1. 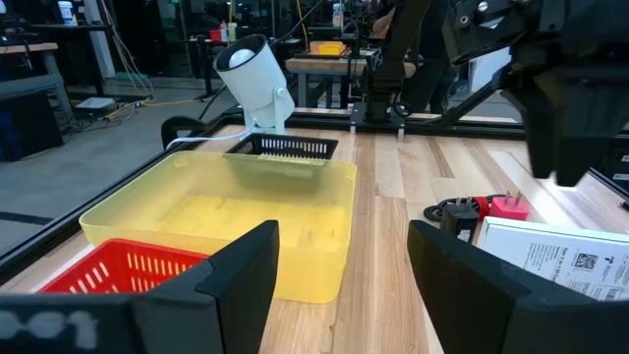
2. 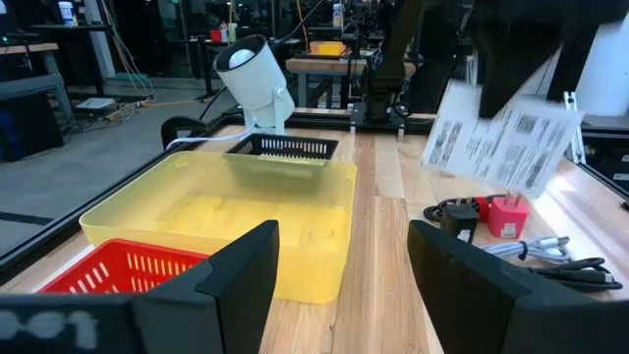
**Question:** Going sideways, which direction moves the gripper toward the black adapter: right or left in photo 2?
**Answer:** right

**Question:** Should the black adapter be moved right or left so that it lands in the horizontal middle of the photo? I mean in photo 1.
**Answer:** left

